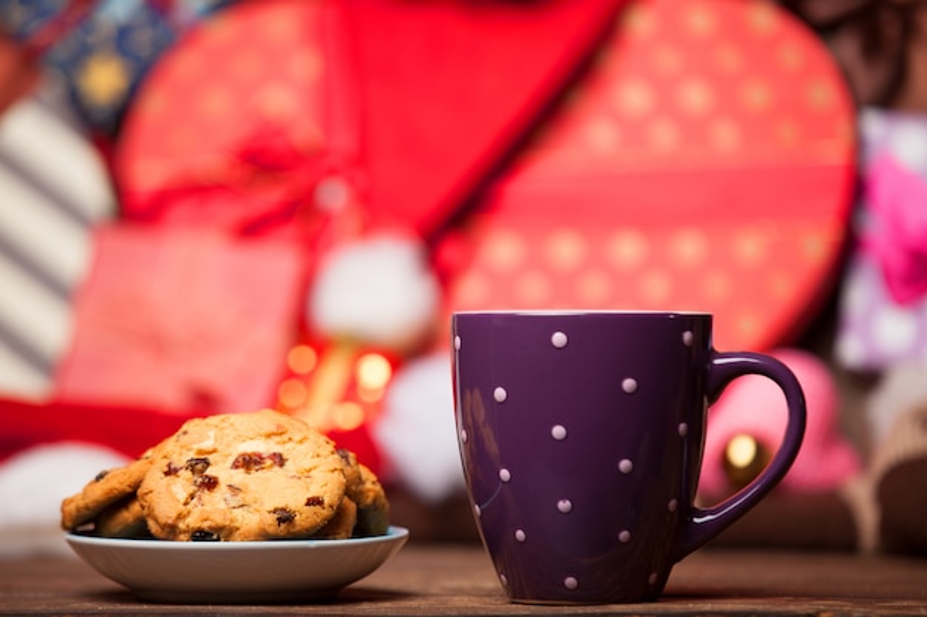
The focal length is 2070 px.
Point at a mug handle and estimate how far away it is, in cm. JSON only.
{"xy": [776, 466], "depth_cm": 74.3}
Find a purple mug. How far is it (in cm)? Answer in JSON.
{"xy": [597, 444], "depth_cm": 73.3}
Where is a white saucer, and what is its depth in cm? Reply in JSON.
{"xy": [237, 565], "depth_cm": 72.4}
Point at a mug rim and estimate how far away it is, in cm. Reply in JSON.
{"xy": [579, 311], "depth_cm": 72.6}
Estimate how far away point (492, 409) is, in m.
0.745
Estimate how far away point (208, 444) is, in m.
0.749
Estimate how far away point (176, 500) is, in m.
0.730
